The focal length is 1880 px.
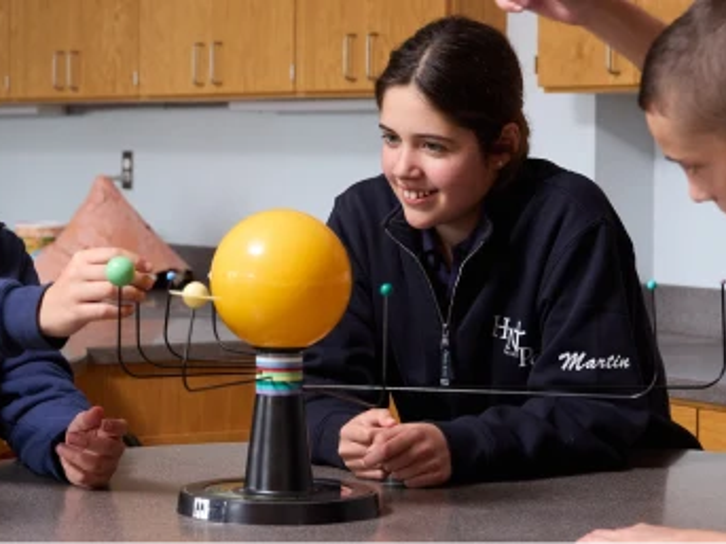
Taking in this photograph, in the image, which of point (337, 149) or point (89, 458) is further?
point (337, 149)

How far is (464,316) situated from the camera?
83.4 inches

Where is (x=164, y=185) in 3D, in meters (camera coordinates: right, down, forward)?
(-0.57, -0.25, 5.40)

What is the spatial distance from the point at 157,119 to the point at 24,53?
1.49 feet

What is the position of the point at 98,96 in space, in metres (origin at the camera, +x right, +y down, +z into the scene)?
(-0.70, -0.46, 4.93)

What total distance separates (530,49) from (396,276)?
201 centimetres

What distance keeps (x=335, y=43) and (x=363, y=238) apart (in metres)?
2.07

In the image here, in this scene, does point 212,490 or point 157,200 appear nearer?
point 212,490

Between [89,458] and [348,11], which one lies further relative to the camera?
[348,11]

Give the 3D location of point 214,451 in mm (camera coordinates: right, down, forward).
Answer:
(-166, 202, 2103)

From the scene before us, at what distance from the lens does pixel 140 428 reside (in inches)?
149

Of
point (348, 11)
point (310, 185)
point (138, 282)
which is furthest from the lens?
point (310, 185)

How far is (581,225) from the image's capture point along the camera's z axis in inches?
81.7

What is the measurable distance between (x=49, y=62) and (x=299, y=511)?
357 centimetres

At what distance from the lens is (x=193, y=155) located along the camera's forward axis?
5.28 m

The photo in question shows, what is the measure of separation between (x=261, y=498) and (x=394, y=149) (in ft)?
1.75

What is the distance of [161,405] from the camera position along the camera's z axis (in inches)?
149

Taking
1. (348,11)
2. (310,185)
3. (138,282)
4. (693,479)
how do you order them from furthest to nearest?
1. (310,185)
2. (348,11)
3. (693,479)
4. (138,282)

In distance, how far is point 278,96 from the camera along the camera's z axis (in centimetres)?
441

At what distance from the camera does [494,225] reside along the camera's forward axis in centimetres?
211

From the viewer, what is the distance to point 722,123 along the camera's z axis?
1.37 meters

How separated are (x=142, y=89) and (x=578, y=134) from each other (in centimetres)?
125

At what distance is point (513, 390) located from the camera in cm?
200
